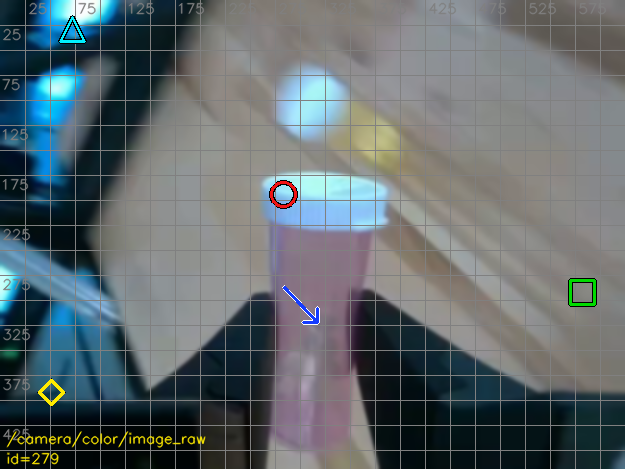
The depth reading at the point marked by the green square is 163 millimeters.
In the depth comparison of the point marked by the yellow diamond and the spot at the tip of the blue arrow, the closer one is the spot at the tip of the blue arrow.
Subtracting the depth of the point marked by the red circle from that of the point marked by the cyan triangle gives 218 millimeters.
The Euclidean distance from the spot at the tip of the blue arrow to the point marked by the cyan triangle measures 325 millimeters.
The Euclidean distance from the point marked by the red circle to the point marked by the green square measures 129 millimeters.
